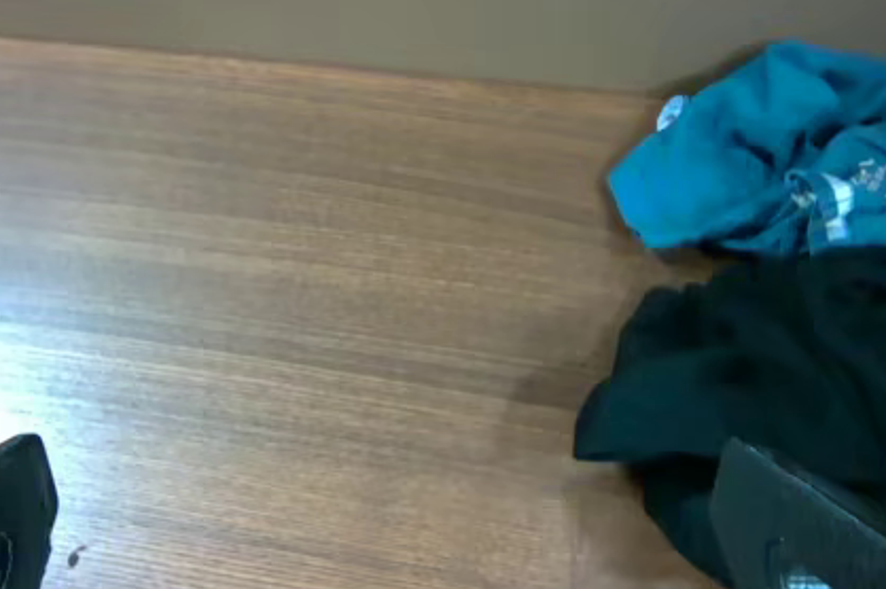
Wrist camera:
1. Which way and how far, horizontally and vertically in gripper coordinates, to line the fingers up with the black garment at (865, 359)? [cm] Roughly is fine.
Move the gripper 21 cm right and 11 cm down.
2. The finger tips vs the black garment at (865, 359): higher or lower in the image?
The finger tips are lower in the image.
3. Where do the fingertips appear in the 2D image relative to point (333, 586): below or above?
In the 2D image, the fingertips are above point (333, 586).
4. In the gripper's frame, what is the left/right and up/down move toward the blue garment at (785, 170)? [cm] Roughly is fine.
To center the blue garment at (785, 170) on the tool axis, the gripper moves 24 cm right and 8 cm down.
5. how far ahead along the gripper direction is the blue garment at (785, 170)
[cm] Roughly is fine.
34 cm from the fingertips.
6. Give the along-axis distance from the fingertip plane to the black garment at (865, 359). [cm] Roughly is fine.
I'd say 18 cm.
